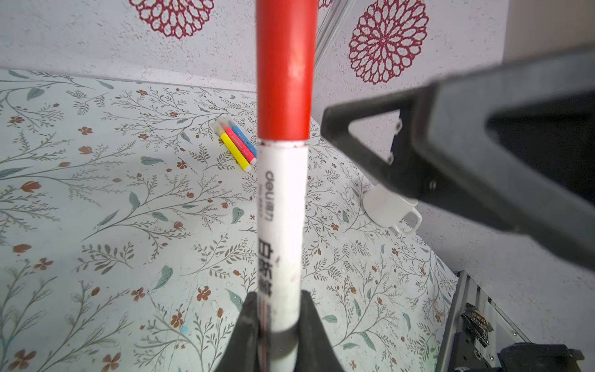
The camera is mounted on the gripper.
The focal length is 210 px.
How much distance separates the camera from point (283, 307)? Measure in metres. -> 0.066 metres
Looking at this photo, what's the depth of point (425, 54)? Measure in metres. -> 0.526 metres
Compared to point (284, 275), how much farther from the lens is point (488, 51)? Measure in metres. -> 0.385 metres
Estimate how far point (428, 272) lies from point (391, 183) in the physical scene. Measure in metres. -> 0.490 metres
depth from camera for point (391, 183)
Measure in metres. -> 0.129 metres
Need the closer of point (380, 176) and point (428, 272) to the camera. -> Point (380, 176)
